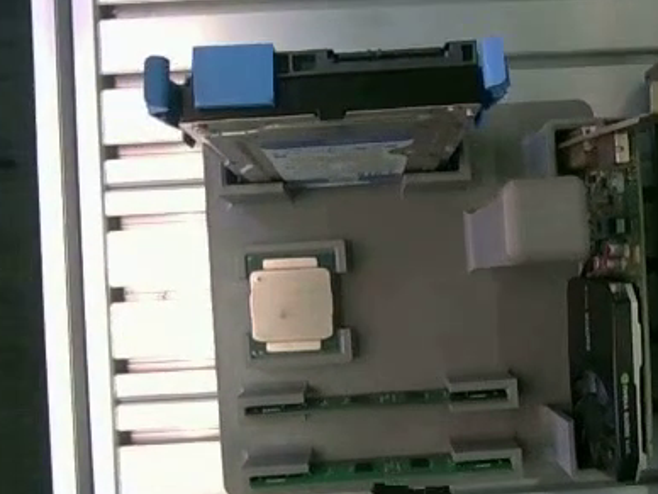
What's the camera depth reading for the surface at [514, 33]? -> It's roughly 37.7 cm from the lens.
Would you say the surface at [511, 0] lies more than 60 cm from where the camera is? Write 1 for yes and 0 for no. -> 0
Distance of the surface at [87, 22] from the lens? -> Around 39.0 cm.
Tell me the distance from the camera to the surface at [131, 437]. -> That's 38.2 cm.
what depth is the surface at [280, 343] at -> 35.5 cm from the camera.
